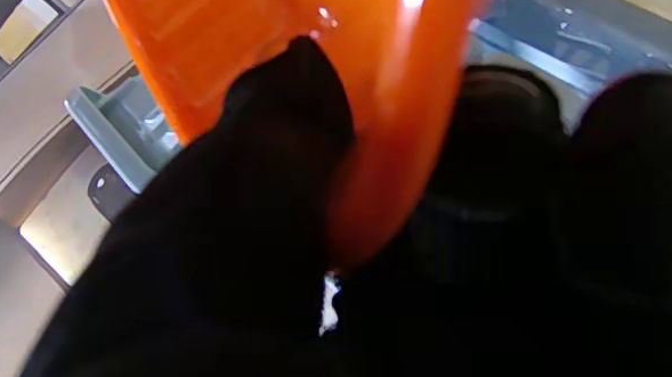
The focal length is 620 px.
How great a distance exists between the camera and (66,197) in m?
0.825

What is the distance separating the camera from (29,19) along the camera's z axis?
3.275 feet

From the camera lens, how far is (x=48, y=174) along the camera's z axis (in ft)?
2.758

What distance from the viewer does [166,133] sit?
1.093ft

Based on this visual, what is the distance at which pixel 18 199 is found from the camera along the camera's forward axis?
0.847 meters

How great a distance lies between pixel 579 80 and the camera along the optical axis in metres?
0.255

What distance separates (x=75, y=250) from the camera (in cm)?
80.3

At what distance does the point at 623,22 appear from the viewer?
8.95 inches
